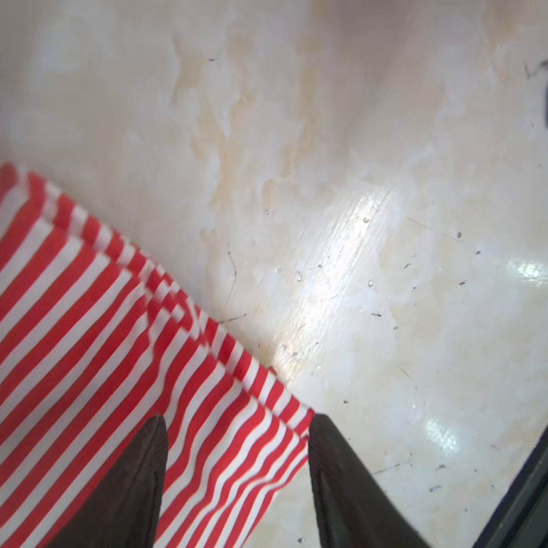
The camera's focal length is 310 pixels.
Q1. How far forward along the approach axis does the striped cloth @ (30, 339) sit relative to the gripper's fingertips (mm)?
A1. Around 48mm forward.

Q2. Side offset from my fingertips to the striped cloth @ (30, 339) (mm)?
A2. That's 89mm to the left.

